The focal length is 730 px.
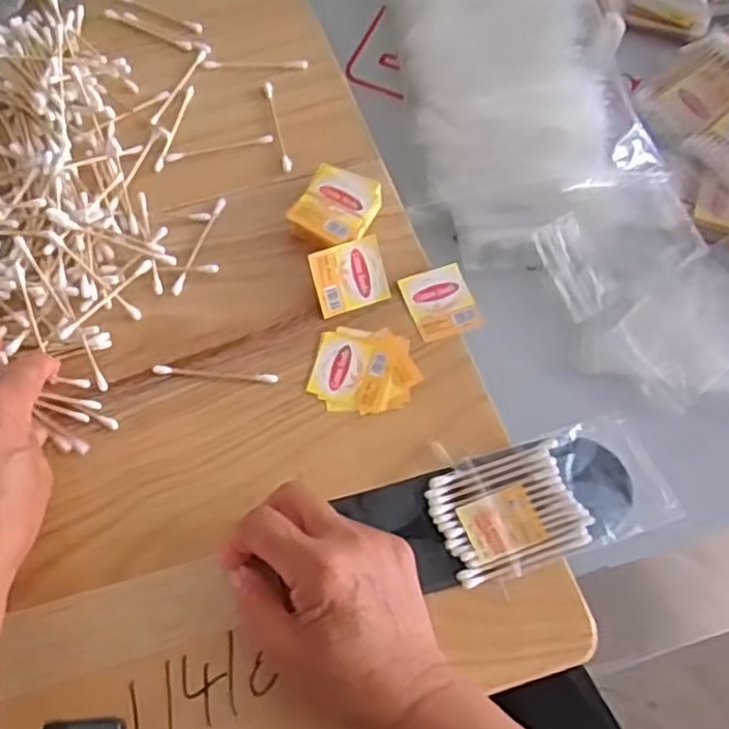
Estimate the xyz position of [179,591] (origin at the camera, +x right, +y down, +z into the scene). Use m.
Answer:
(-0.097, 0.120, 0.371)

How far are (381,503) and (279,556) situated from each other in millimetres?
87

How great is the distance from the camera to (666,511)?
41.6 cm

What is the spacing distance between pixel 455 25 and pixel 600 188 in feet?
0.495

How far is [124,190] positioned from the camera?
45.1 centimetres

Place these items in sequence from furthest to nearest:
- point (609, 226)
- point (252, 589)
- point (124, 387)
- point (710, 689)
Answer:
point (710, 689)
point (609, 226)
point (124, 387)
point (252, 589)

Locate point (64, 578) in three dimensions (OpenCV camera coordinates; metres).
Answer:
(-0.159, 0.114, 0.365)

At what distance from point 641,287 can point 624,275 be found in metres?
0.013

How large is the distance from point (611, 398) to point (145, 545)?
0.304m

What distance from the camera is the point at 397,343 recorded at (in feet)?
1.452

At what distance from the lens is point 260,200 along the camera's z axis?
469 millimetres

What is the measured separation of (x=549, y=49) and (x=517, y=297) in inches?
6.85

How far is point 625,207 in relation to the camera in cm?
52.9

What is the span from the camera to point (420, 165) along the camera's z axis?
0.529 m

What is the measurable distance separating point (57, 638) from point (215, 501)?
108 mm

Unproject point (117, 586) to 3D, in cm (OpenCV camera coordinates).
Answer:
(-13.1, 11.8, 36.9)

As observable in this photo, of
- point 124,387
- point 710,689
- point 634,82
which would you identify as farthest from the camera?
point 710,689

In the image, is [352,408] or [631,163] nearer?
[352,408]

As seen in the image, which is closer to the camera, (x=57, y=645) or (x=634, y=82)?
(x=57, y=645)

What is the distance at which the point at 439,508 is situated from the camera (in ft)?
1.326

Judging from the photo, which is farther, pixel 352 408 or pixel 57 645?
pixel 352 408

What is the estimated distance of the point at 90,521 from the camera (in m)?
0.380

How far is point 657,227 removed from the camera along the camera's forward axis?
0.533 metres
